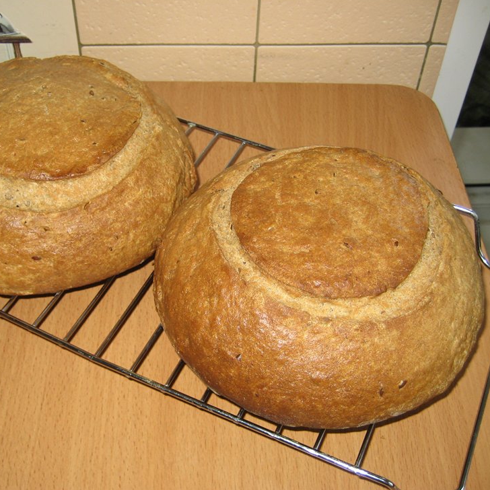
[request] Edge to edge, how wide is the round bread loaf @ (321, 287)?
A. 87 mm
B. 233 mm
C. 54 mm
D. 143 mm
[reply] B. 233 mm
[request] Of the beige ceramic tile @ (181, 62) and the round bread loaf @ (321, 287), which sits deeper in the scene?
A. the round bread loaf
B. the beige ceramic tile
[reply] B. the beige ceramic tile
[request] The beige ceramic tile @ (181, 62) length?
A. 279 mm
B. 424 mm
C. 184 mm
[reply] C. 184 mm
